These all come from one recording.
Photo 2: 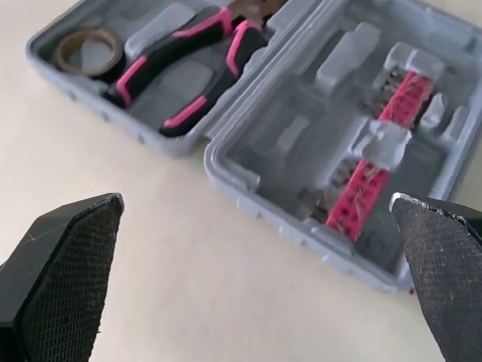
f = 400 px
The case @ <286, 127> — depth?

Approx. 22.9 centimetres.

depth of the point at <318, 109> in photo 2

Approx. 24.0 centimetres.

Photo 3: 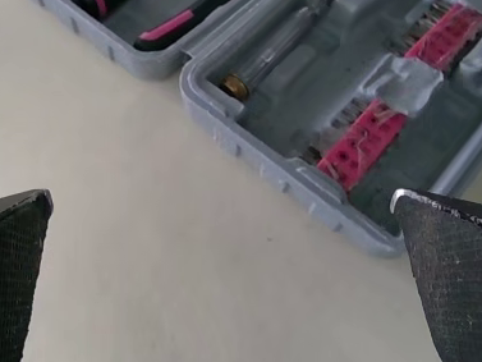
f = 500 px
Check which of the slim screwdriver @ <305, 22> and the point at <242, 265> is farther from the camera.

The slim screwdriver @ <305, 22>.

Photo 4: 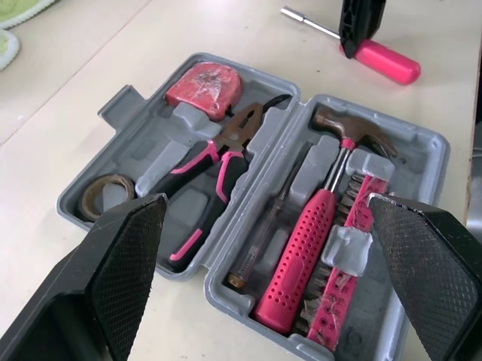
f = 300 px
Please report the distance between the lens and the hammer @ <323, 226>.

Approx. 20.9 centimetres.

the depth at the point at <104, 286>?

Approx. 6.1 centimetres.

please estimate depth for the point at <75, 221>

Approx. 21.3 centimetres.

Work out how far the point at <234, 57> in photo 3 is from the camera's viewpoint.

Approx. 22.9 centimetres.

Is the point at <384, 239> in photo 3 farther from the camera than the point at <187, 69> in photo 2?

No.

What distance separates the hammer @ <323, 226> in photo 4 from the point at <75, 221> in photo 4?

Approx. 17.9 centimetres.

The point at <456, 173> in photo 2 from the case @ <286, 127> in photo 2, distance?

Approx. 9.4 centimetres.

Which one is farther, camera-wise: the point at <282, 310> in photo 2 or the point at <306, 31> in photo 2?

The point at <306, 31> in photo 2.

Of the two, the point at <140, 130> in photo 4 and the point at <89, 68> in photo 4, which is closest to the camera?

The point at <140, 130> in photo 4.

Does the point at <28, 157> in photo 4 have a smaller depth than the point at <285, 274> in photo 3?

No.

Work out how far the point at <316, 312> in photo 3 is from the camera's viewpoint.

Approx. 20.0 centimetres.

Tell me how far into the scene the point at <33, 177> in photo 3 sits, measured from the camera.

Approx. 20.8 centimetres.

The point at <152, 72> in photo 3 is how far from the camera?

Approx. 23.0 centimetres.

